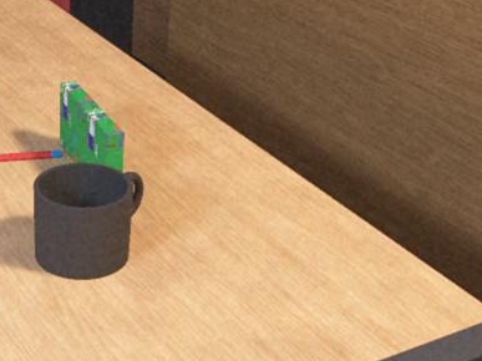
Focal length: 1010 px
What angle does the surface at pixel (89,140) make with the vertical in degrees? 0
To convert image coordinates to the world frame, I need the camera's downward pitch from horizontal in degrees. 28
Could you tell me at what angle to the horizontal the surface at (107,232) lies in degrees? 89
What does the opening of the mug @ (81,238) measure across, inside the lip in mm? 84
